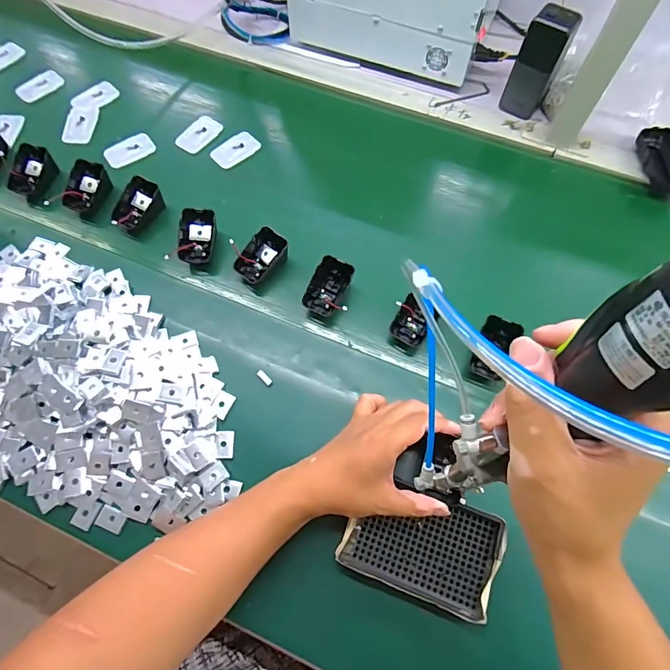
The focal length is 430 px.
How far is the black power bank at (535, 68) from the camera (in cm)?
61.4
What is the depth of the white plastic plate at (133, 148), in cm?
63.7
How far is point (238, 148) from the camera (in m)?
0.63
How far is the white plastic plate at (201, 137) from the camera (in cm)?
64.7
